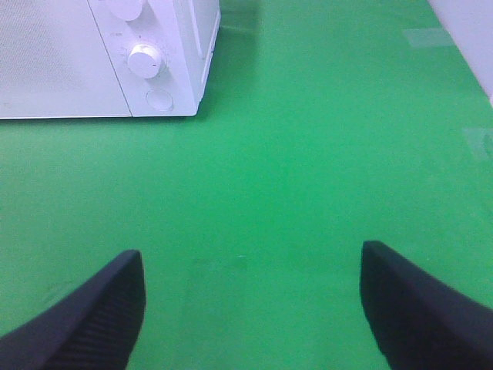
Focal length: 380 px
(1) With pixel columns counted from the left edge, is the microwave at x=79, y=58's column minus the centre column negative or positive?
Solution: Negative.
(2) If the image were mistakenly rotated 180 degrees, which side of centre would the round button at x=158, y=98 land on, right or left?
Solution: Right.
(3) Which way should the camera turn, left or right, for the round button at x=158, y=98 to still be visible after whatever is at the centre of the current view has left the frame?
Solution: Left.
